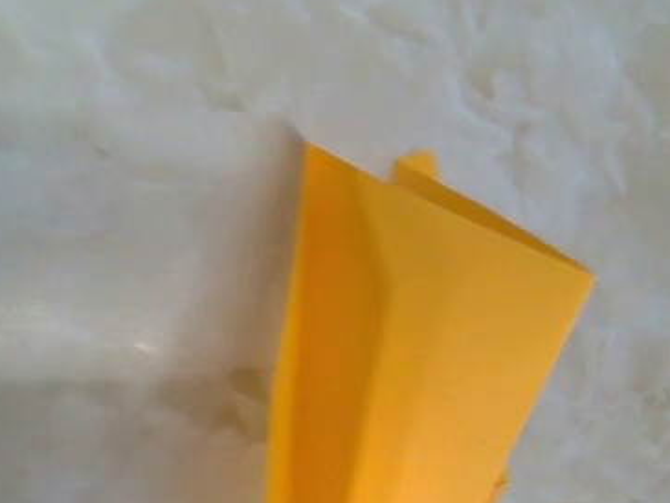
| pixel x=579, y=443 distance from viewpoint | 10 inches. |
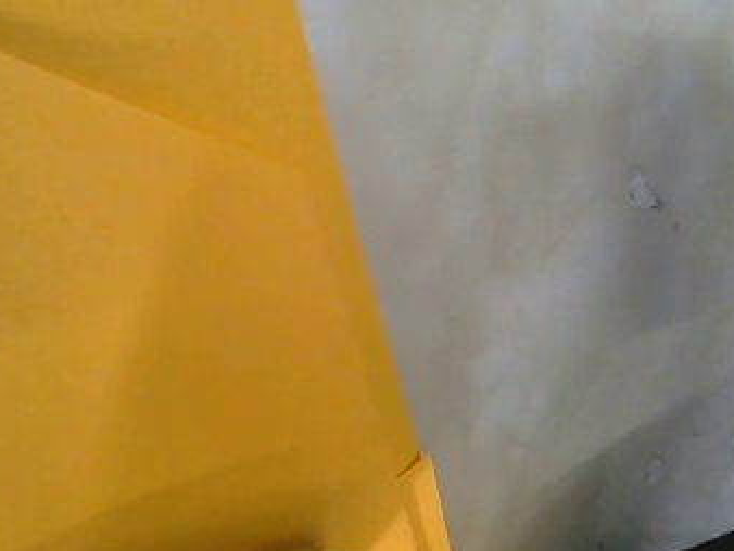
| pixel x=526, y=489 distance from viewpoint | 5 inches. |
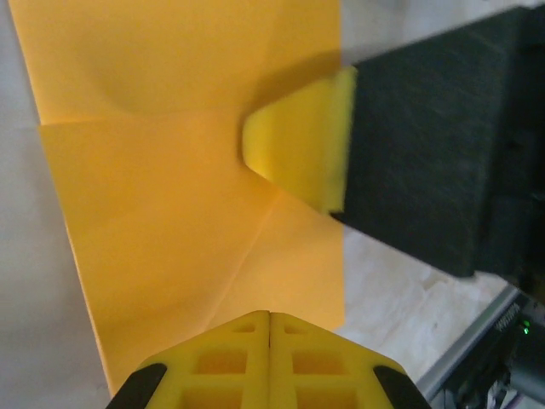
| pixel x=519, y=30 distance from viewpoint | 3 inches. |
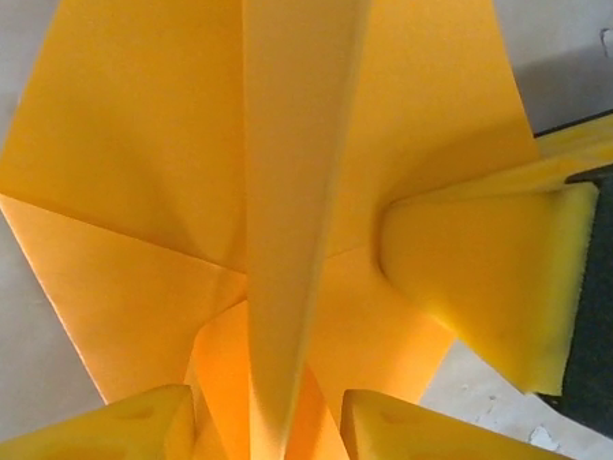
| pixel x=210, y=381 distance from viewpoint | 4 inches. |
